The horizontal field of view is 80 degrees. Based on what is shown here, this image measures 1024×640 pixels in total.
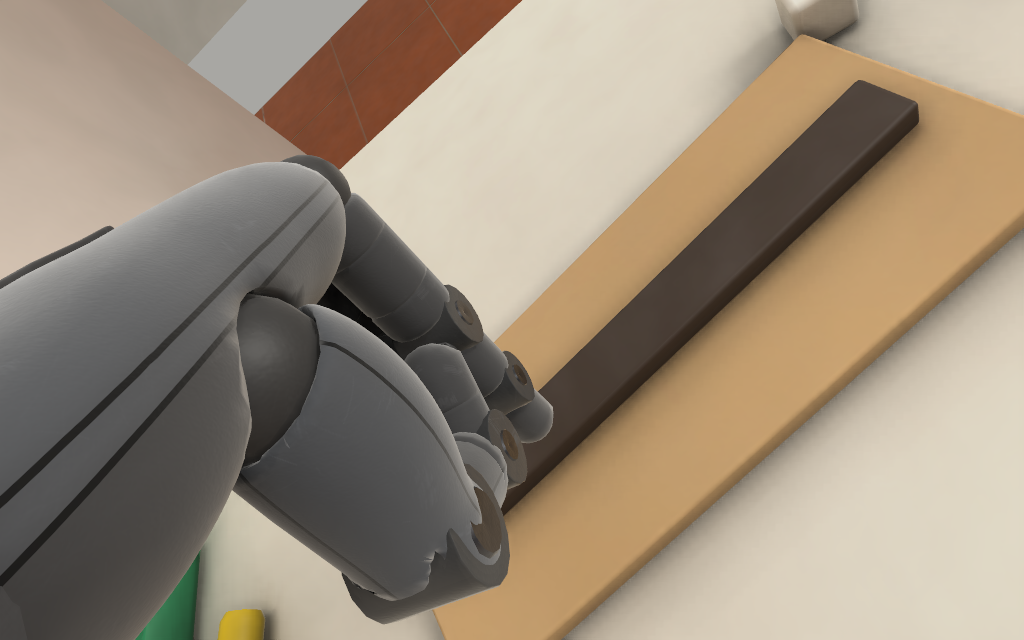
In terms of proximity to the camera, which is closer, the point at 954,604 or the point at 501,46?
the point at 954,604

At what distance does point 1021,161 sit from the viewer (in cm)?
18.3

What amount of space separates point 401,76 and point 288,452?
209.8cm

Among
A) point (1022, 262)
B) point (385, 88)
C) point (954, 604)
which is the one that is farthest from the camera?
point (385, 88)

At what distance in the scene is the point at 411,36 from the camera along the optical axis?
2.061 m

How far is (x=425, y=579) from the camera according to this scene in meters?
0.100

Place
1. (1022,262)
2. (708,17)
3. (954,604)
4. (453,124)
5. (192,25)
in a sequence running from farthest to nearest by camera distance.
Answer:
(192,25) > (453,124) > (708,17) > (1022,262) > (954,604)

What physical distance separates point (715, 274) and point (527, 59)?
21.2cm

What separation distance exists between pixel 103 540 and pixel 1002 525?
0.661 feet

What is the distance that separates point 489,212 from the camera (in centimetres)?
32.6

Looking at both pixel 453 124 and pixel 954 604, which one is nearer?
pixel 954 604

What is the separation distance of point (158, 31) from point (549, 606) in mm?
3825

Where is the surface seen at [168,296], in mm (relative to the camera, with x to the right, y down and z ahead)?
(-41, -3, 72)

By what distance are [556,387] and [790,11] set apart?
174 millimetres

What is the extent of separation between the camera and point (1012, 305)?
181mm

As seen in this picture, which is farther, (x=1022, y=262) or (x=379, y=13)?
(x=379, y=13)

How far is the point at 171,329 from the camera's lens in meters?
0.069

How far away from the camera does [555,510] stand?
0.221m

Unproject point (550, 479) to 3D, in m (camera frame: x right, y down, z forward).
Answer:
(0.014, 0.059, 0.227)

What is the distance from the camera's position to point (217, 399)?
0.071 m

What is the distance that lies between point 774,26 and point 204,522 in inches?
11.59

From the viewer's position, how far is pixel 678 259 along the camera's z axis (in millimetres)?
222

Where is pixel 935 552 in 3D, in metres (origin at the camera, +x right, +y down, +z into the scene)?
(0.116, 0.064, 0.168)
